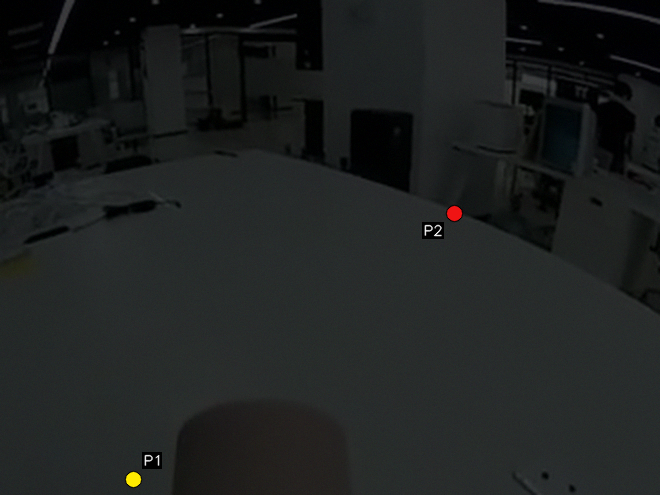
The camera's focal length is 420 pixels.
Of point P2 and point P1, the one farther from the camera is point P2.
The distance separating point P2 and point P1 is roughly 98 cm.
